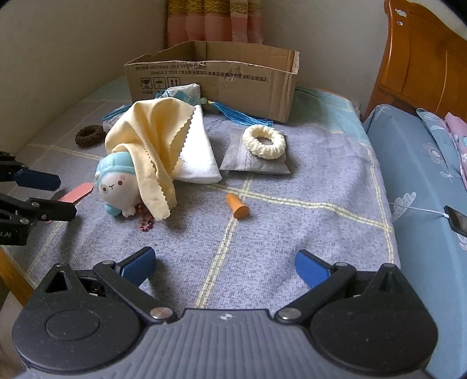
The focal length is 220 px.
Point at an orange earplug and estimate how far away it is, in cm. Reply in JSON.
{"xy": [238, 205], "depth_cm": 17.2}
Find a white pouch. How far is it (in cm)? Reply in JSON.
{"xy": [198, 157], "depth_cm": 20.0}
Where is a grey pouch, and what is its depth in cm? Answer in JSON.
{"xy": [254, 163], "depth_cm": 20.3}
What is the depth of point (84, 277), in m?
0.075
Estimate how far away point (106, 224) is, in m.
0.168
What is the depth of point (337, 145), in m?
0.250
